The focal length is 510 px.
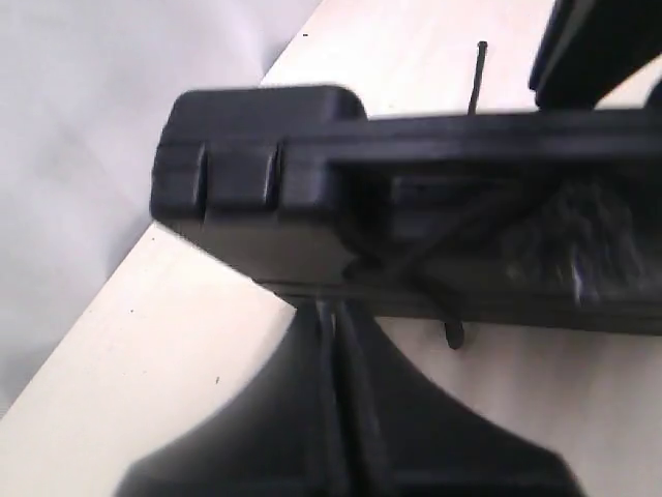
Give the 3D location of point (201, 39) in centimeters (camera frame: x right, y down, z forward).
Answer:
(-12.7, -18.4, 50.9)

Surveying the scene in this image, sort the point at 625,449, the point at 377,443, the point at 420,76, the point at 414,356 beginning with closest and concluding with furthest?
the point at 377,443, the point at 625,449, the point at 414,356, the point at 420,76

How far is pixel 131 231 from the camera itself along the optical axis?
480mm

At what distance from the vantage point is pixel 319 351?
0.09 metres

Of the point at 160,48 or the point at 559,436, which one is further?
the point at 160,48

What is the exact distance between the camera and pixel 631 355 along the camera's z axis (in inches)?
12.68

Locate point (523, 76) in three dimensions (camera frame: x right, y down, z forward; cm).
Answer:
(19.6, -15.0, 51.6)

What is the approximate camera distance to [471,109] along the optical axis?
19.67 inches

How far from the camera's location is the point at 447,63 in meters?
0.55

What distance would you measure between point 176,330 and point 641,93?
46.0cm

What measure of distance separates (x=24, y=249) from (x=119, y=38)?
0.595ft

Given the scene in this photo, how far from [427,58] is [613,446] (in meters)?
0.42

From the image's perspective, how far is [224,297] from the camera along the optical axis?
42.3cm

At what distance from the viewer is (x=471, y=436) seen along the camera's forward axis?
62 mm

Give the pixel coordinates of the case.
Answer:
(309, 175)

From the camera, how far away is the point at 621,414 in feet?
0.99

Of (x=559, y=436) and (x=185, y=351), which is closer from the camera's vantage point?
(x=559, y=436)

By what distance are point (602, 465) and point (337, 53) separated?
489mm
